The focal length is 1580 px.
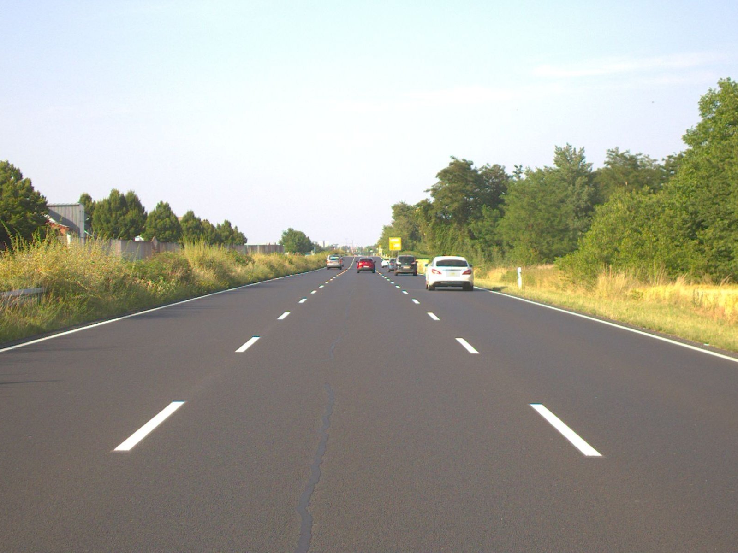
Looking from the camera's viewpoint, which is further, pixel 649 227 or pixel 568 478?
pixel 649 227

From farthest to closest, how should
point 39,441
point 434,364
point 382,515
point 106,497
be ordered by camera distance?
point 434,364 → point 39,441 → point 106,497 → point 382,515

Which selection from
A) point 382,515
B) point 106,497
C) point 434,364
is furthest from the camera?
point 434,364

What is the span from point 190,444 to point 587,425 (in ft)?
11.6

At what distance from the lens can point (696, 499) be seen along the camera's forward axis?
9.67 m

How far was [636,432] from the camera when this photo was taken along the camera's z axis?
44.3ft

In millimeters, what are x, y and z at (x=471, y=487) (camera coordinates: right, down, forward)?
(656, 1344, 10124)

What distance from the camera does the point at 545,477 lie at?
10623mm

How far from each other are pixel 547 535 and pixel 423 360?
1323 centimetres

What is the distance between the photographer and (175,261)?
5335 cm

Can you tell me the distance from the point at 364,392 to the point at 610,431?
13.4 ft

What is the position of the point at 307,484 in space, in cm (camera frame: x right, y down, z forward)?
(-39, 133, 1018)

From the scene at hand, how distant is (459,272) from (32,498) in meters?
54.4

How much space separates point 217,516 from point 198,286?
44514 mm

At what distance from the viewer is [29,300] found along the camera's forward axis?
30268mm

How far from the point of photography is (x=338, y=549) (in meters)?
8.03

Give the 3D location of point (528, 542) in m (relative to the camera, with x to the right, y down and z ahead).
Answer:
(0.84, 1.39, 8.30)

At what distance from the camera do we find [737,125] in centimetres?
7822

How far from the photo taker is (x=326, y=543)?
8.22m

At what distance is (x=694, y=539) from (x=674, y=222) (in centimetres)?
6603

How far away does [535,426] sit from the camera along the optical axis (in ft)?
45.2

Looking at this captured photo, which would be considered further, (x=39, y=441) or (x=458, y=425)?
(x=458, y=425)

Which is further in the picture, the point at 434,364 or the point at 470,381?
the point at 434,364
